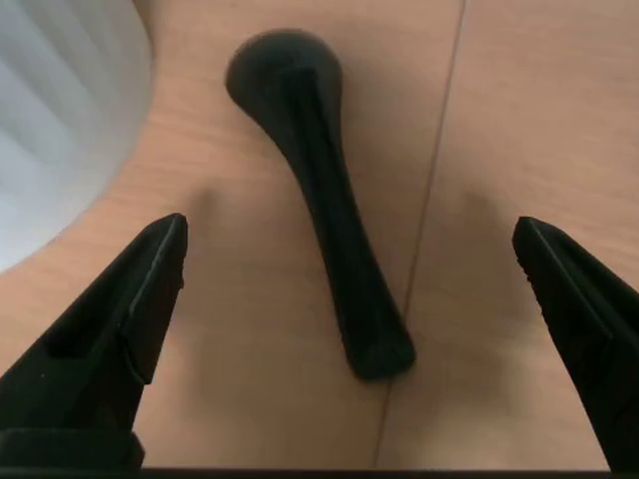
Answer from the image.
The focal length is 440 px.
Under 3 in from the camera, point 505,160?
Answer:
No.
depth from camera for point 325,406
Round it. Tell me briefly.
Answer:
Depth: 6 in.
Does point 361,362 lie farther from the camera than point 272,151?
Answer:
No.
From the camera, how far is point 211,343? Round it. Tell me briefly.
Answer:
Close to 6 in.
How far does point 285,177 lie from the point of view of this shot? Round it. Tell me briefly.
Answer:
7 in from the camera.
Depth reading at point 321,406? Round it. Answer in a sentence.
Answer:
Its depth is about 6 in.
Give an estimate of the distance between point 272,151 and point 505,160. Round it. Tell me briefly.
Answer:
4 in or so.
